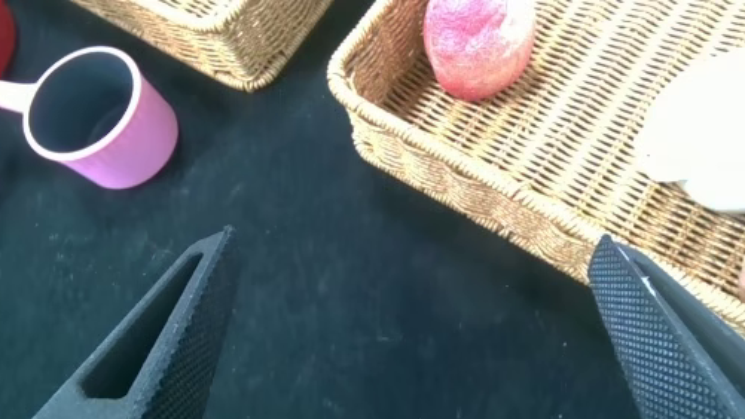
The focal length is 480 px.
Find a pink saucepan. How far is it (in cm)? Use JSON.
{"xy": [100, 121], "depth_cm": 38.2}
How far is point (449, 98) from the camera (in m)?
0.328
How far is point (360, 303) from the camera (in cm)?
30.4
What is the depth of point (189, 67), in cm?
38.4
